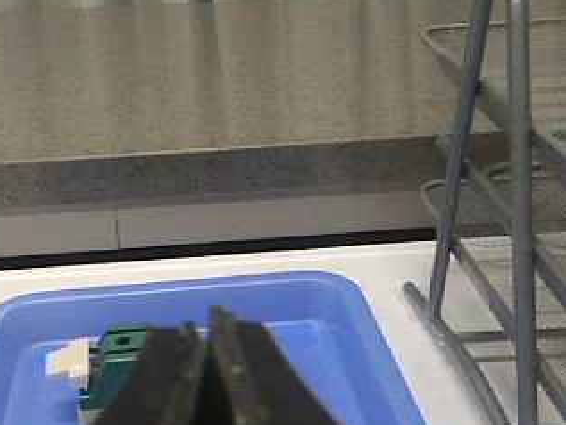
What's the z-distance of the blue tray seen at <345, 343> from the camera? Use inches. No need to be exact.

The depth is 23 in.

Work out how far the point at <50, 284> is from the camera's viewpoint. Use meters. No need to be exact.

It's 0.70 m away.

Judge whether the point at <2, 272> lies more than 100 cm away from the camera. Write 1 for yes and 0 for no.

0

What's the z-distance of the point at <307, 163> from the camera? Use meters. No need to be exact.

Roughly 0.71 m.

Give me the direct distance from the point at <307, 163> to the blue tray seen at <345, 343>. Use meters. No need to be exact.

The distance is about 0.18 m.

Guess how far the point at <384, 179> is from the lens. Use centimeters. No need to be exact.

Somewhere near 73 cm.

